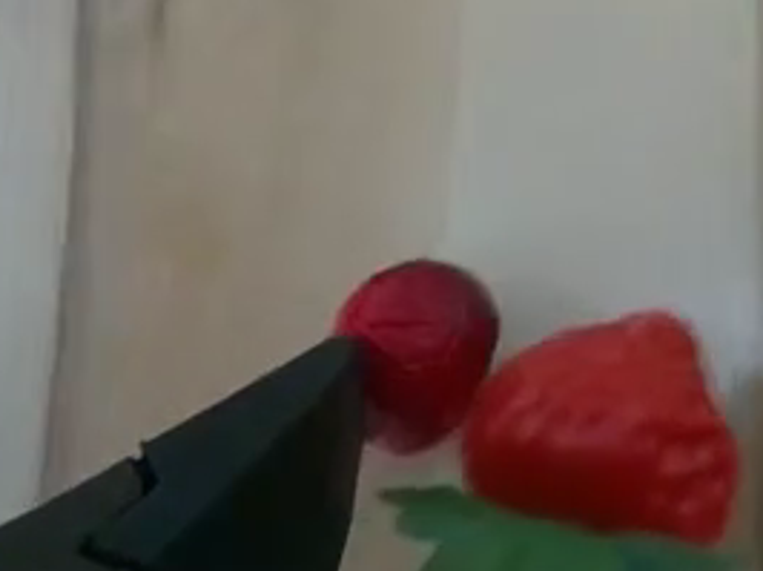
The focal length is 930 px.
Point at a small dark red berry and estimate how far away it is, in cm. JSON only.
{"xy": [417, 348], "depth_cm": 10.8}
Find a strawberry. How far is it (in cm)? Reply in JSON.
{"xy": [600, 426], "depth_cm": 9.8}
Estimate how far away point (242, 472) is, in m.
0.07
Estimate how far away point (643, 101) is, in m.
0.14
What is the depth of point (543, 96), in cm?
13.5
